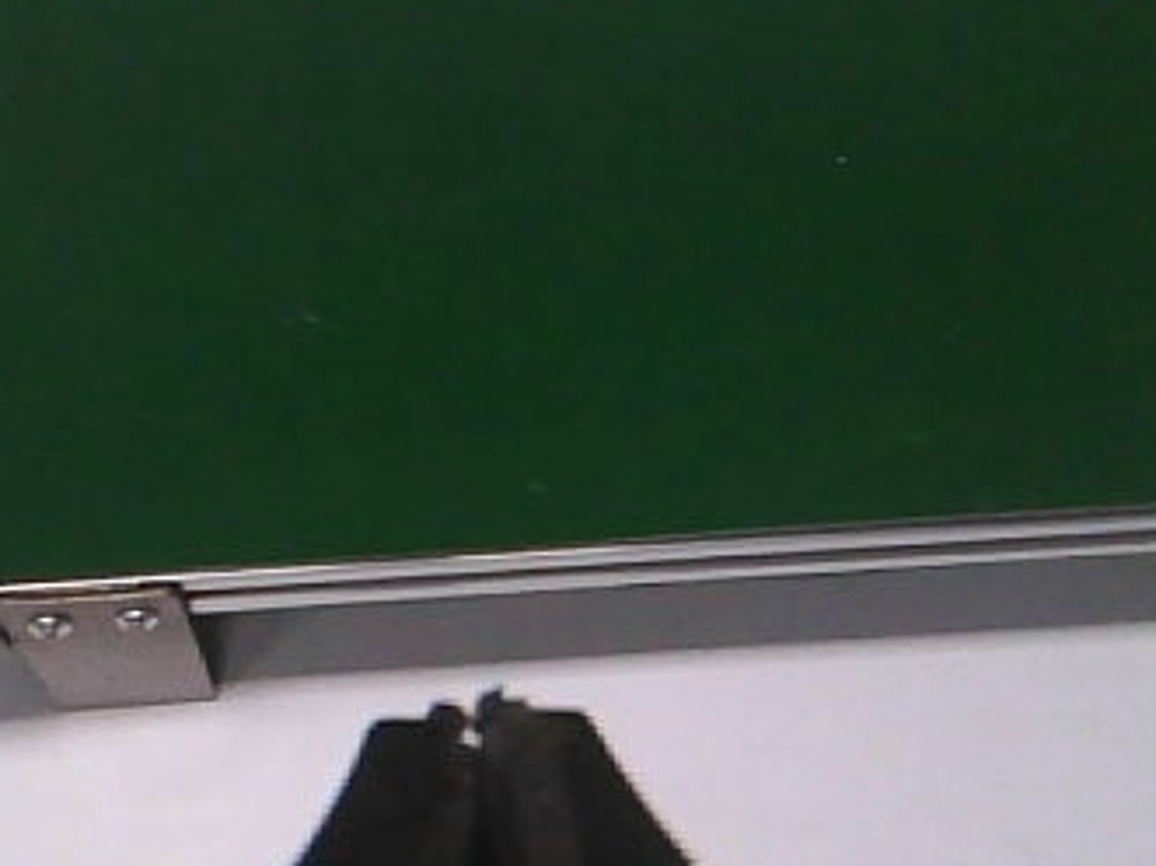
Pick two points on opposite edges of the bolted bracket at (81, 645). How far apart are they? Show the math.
Physical span ≈ 3.3 cm
Opposite edges: (18, 650), (196, 638)
Apparent span = √((196 - 18)² + (650 - 638)²) = 178 px
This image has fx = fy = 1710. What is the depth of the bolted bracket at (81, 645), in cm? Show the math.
Distance from the camera = focal length × physical span / apparent span = 1710 × 3.3 / 178 = 31.7 cm
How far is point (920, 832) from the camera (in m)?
0.361
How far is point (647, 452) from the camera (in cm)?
31.9
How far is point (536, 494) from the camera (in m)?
0.316
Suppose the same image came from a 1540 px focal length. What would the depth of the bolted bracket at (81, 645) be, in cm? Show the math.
Distance from the camera = focal length × physical span / apparent span = 1540 × 3.3 / 178 = 28.6 cm
